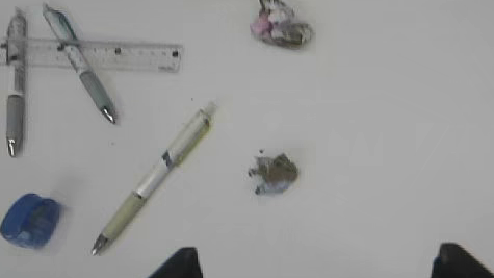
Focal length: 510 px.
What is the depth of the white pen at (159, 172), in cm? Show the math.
Real span ≈ 15.1 cm
Edge pixels: (93, 255), (214, 105)
Apparent span = √((214 − 93)² + (255 − 105)²) = 193 px
Depth = focal length × real span / apparent span = 510 × 15.1 / 193 = 39.9 cm
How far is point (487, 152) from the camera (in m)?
0.398
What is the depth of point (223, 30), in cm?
45.8
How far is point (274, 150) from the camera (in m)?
0.417
